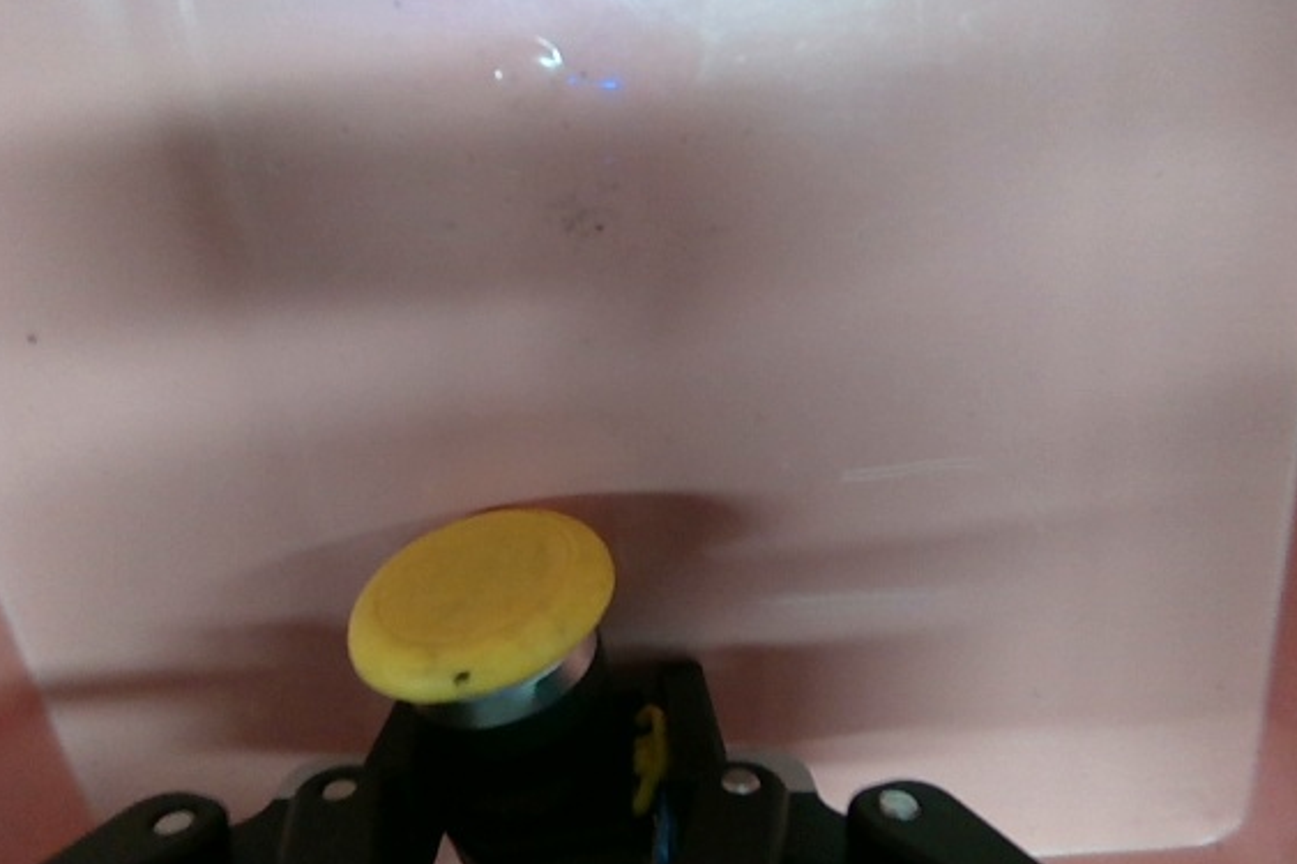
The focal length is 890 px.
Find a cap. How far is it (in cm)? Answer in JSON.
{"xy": [482, 604], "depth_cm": 12.8}
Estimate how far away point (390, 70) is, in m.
0.12
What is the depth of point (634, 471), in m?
0.14
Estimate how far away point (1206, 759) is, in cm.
15.6
